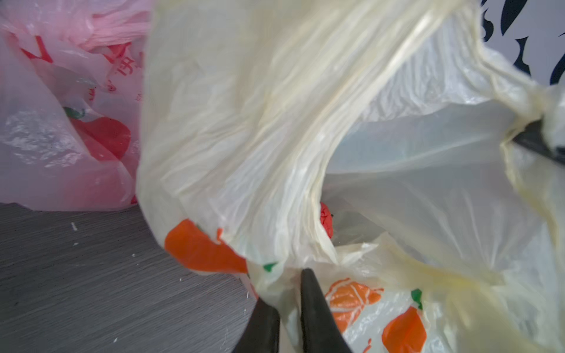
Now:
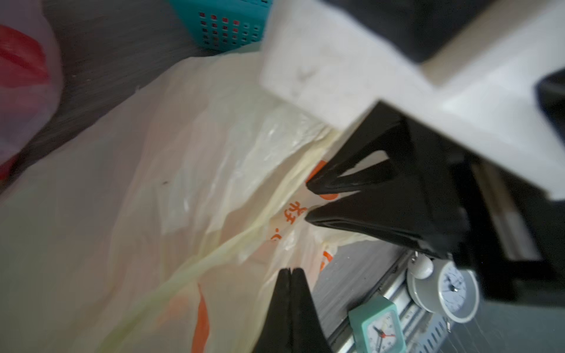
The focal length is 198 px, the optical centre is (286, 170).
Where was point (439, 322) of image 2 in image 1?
out of view
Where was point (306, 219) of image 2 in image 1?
moved
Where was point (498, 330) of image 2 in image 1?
out of view
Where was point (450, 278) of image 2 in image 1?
out of view
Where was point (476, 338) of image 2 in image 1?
out of view
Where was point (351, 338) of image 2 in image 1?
out of view
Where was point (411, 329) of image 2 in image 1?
out of view
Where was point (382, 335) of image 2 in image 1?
out of view
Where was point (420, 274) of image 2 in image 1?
out of view
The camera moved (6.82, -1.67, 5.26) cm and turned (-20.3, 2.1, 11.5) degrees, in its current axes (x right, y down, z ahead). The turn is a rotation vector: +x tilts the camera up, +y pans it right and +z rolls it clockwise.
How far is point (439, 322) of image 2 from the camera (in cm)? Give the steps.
Same point in image 1: out of view, so can't triangulate
Depth ~ 31.5 cm
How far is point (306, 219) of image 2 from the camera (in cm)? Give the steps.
Same point in image 1: it moved, so can't triangulate
Depth ~ 11.6 cm
